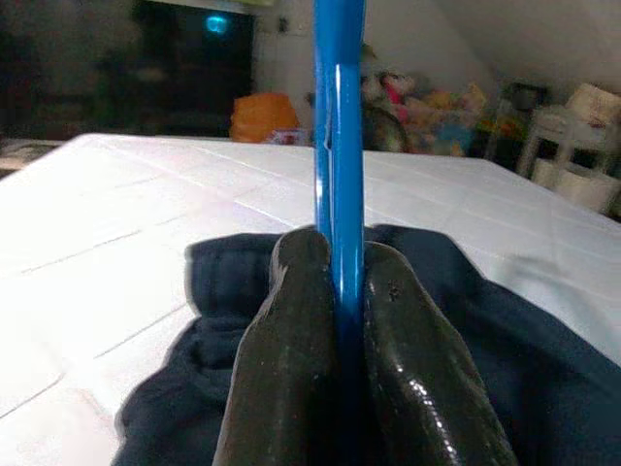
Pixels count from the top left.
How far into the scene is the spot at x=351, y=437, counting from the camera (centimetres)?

7.1

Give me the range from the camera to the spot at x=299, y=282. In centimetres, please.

7.3

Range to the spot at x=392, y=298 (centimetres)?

6.8

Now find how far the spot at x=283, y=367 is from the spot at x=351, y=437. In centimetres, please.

2.4

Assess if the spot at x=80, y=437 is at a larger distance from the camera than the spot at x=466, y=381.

Yep

